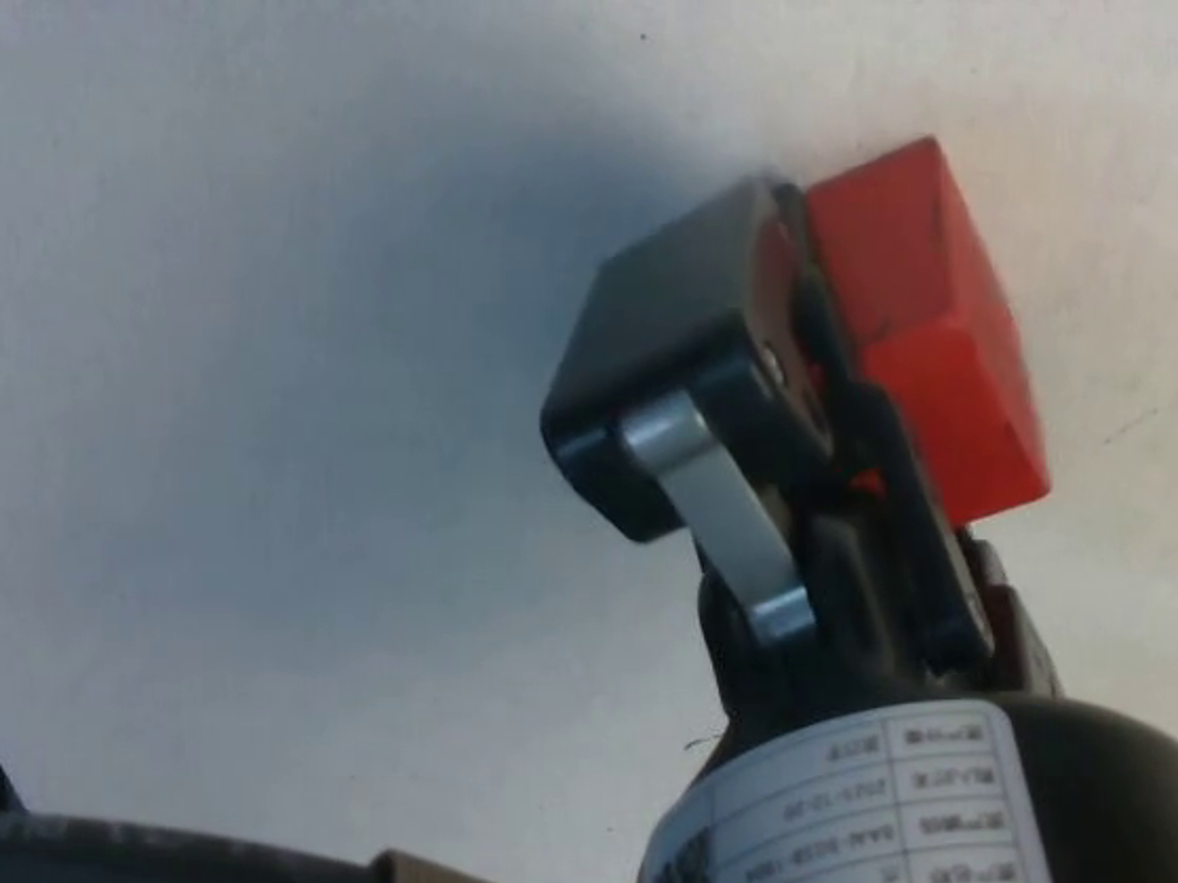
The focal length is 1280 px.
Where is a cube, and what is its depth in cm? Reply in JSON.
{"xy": [926, 319], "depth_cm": 20.3}
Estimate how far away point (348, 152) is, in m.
0.237
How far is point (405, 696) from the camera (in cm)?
38.7
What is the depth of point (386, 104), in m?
0.230
